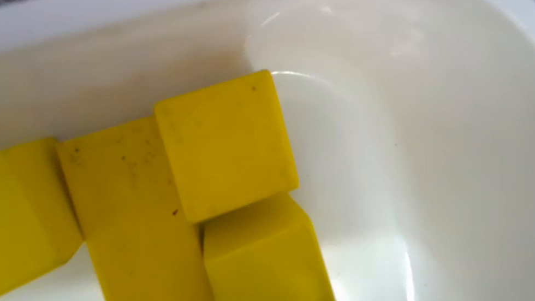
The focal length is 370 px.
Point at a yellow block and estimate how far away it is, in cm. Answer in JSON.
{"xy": [223, 126], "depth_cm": 9.5}
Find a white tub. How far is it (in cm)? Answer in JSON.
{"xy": [401, 176], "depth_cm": 13.3}
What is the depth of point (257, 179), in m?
0.097
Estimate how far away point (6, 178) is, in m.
0.086
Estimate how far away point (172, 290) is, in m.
0.107
